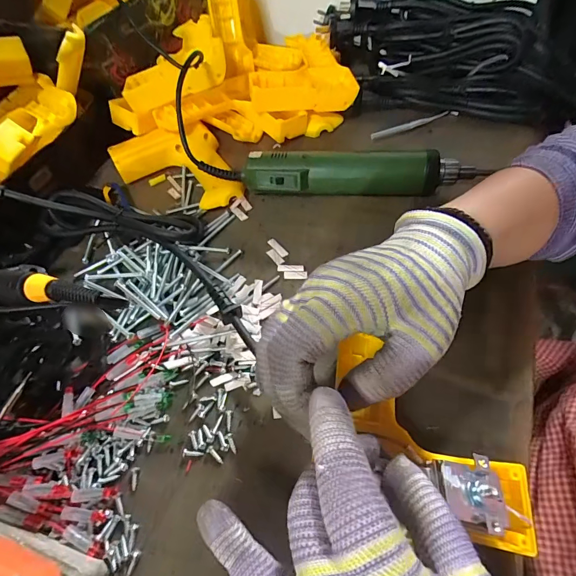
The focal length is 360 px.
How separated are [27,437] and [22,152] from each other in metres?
0.255

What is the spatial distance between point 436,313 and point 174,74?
14.96 inches

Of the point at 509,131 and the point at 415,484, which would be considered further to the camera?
the point at 509,131

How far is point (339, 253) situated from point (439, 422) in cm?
16.3

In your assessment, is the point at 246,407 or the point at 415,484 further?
the point at 246,407

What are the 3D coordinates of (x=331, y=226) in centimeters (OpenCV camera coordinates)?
(4.2, -5.9, 34.3)

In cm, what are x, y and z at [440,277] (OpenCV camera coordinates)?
(8.0, -0.6, 18.6)

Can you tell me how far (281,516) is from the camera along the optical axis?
216 mm

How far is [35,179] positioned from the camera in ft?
1.159

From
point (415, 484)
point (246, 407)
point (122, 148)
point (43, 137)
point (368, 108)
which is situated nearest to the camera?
point (415, 484)

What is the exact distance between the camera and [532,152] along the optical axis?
259 millimetres

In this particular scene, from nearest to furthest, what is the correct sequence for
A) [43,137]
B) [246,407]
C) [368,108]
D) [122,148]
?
[246,407] < [43,137] < [122,148] < [368,108]

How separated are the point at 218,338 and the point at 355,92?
0.306 metres

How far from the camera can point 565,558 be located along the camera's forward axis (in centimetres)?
20.8

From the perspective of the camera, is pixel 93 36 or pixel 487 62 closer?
pixel 93 36

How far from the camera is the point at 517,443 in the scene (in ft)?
0.751

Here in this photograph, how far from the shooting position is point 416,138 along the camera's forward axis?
0.407 m

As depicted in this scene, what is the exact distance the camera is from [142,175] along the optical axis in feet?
1.299

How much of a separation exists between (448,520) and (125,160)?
0.411 meters

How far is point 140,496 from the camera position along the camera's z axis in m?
0.233

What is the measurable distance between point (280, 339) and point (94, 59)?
15.07 inches

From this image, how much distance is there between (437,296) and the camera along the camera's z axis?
182 millimetres

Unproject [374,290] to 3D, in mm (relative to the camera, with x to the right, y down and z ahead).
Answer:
(41, 1, 170)
